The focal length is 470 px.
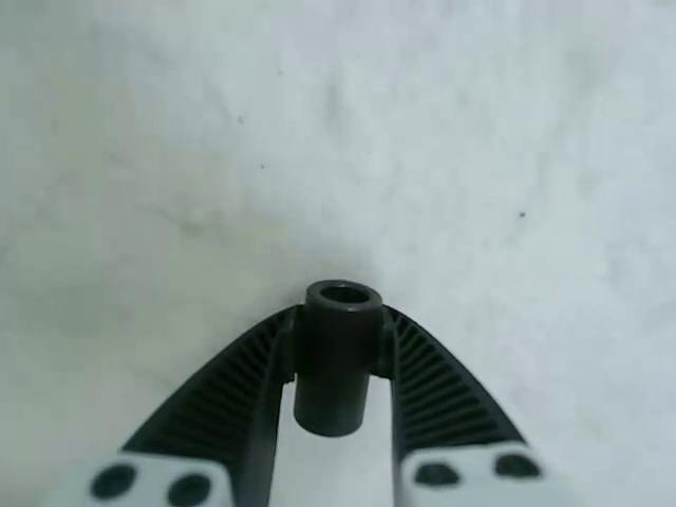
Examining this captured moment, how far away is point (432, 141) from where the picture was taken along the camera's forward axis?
0.117 m

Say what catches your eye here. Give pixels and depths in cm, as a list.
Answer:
- black sleeve (336,354): 10.9 cm

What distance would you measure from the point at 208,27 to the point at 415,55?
0.048 meters

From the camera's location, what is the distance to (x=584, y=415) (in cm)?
13.8

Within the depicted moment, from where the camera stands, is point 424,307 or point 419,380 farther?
point 424,307

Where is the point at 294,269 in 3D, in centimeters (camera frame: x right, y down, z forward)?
(-1.4, 0.4, 12.4)

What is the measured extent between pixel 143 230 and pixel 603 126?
117 millimetres

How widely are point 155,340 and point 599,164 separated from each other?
0.403ft

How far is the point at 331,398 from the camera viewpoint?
0.371 ft

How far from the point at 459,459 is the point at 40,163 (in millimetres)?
113

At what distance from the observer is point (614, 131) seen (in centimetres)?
11.7

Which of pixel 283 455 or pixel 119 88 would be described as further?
pixel 283 455

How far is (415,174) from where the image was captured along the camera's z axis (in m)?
0.119

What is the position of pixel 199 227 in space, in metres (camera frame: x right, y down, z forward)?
(-0.038, -0.007, 0.120)

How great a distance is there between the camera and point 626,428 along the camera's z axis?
0.459ft

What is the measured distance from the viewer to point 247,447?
82mm

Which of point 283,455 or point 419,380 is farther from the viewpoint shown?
point 283,455

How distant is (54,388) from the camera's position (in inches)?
5.12
